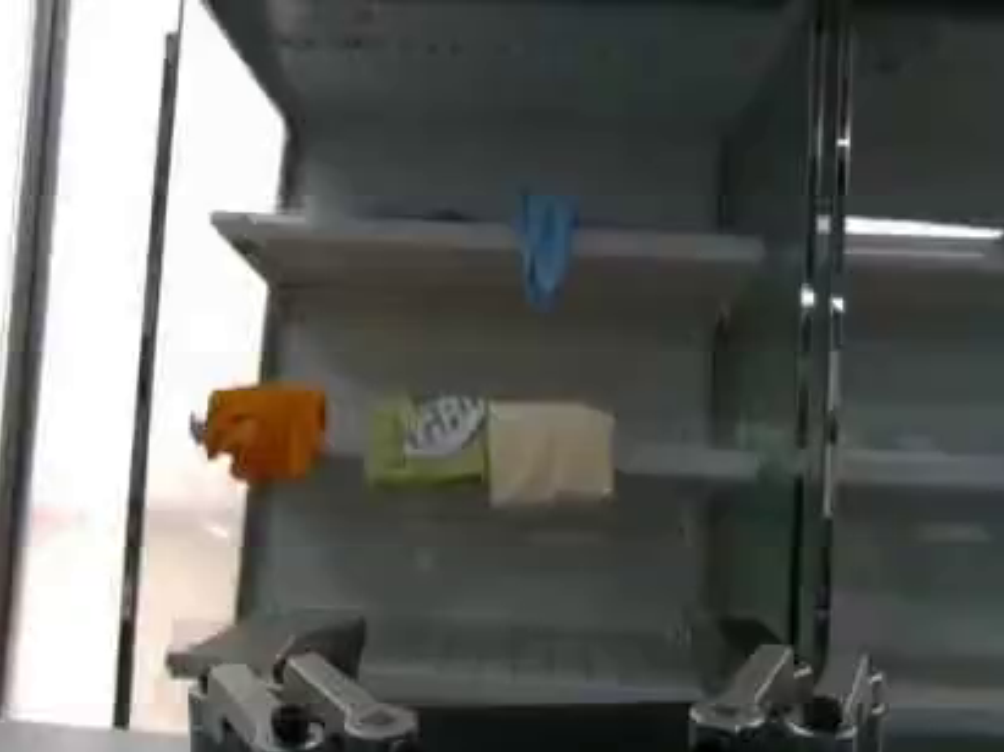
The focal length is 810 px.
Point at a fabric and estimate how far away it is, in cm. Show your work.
Location: (265, 426)
Edge pixels: (203, 434), (323, 434)
Size in the image = 323 - 203 = 120 px
Actual size ≈ 18.6 cm
Distance = focal length · actual size / size in the image = 810 · 18.6 / 120 = 125.6 cm
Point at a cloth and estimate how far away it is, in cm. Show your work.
Location: (553, 438)
Edge pixels: (489, 455), (611, 455)
Size in the image = 611 - 489 = 122 px
Actual size ≈ 18.5 cm
Distance = focal length · actual size / size in the image = 810 · 18.5 / 122 = 122.8 cm
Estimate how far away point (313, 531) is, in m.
1.611
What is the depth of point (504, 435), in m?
1.235
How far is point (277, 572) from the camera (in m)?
1.611
